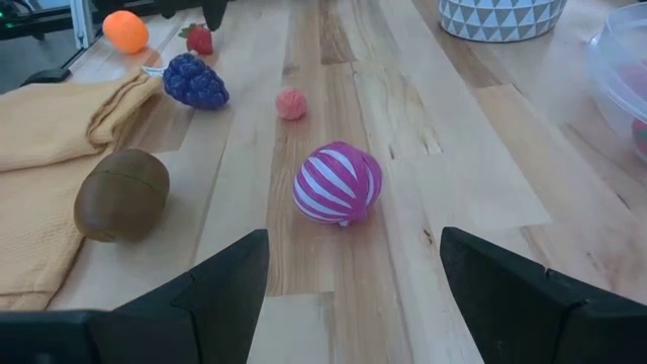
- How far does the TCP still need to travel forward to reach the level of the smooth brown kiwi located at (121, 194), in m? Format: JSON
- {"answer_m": 0.091}
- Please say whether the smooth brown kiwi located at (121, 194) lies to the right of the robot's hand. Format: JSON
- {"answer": false}
